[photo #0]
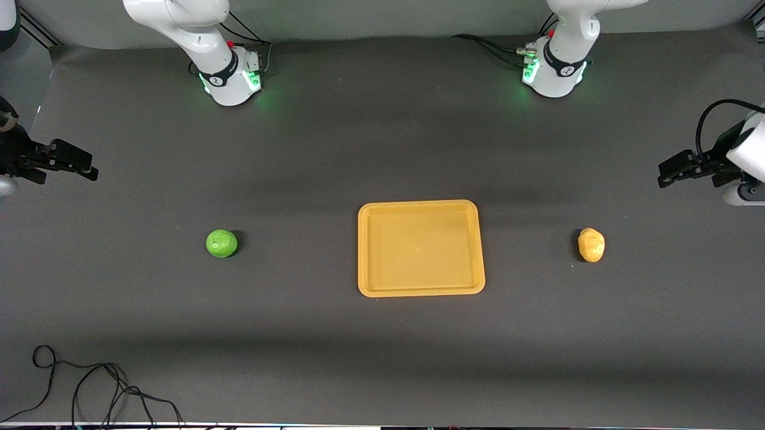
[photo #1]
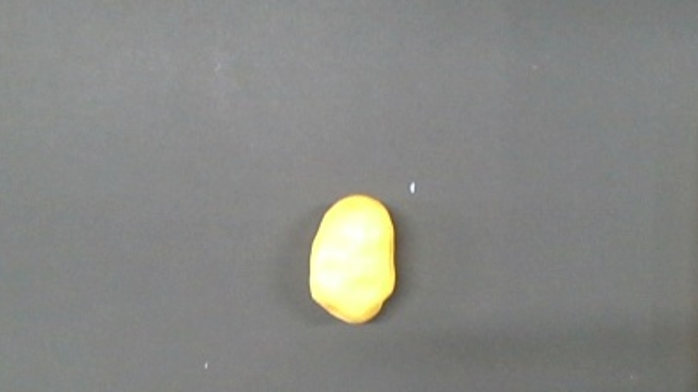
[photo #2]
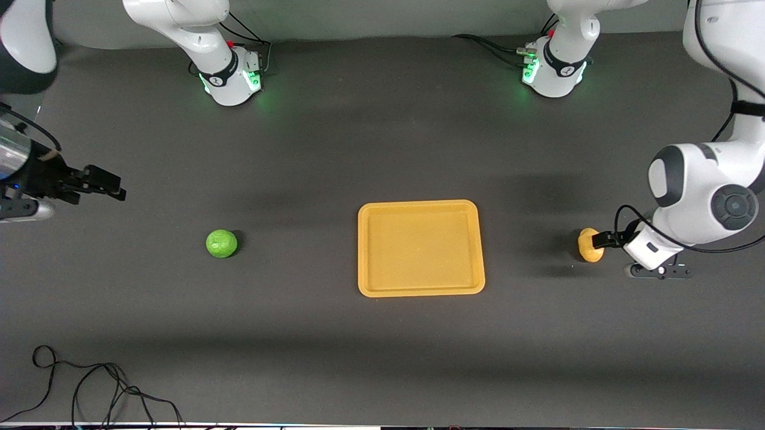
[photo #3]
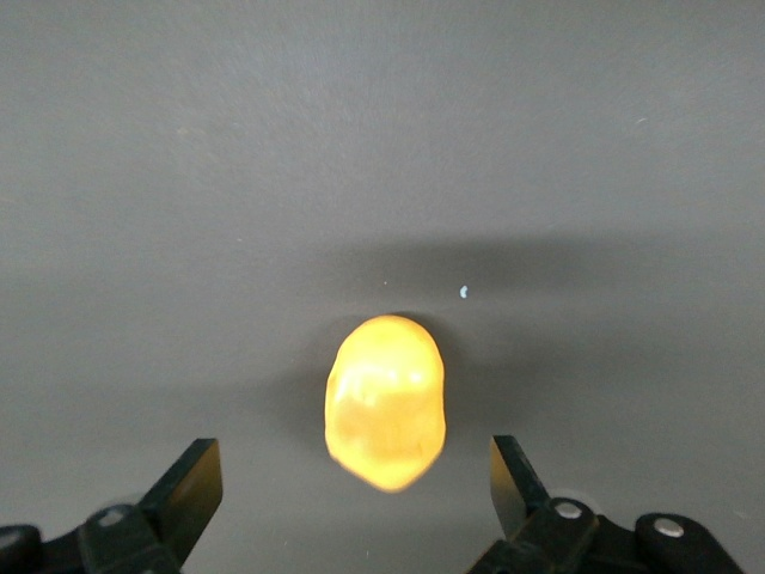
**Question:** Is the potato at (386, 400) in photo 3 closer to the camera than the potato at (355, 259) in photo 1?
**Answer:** yes

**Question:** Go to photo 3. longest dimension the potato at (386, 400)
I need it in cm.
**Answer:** 9

